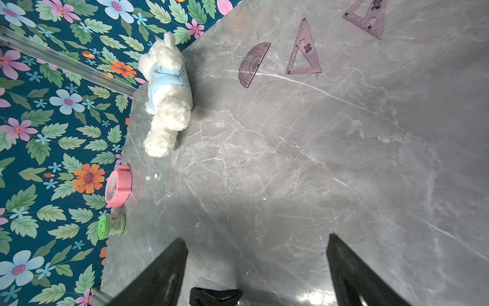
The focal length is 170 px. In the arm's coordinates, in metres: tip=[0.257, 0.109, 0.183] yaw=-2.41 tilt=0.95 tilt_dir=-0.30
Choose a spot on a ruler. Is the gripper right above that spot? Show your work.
Ruler: pixel (304, 43)
Where the gripper would land: (329, 224)
Gap right in the image: about -0.006 m
Gap up in the image: about 0.285 m
Image right, in the arm's axes = (cos(yaw), sin(yaw)) = (cos(-2.41), sin(-2.41)) = (-0.744, -0.668)
Image up, in the arm's axes = (-sin(yaw), cos(yaw)) = (0.668, -0.744)
Move = gap right * image right + gap up * image up = -0.006 * (-0.744, -0.668) + 0.285 * (0.668, -0.744) = (0.195, -0.208) m
New position = tip + move = (0.257, 0.109) + (0.195, -0.208) = (0.452, -0.099) m
Distance to move = sqrt(0.195^2 + (-0.208)^2) = 0.285 m
Lined up (within 0.02 m)? 0.285 >= 0.02, so no
